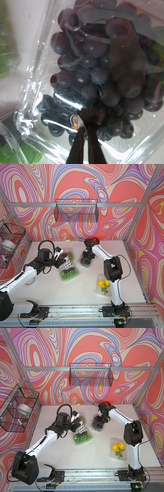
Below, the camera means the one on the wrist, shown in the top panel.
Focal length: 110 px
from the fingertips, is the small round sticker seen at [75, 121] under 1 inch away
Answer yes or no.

Yes.

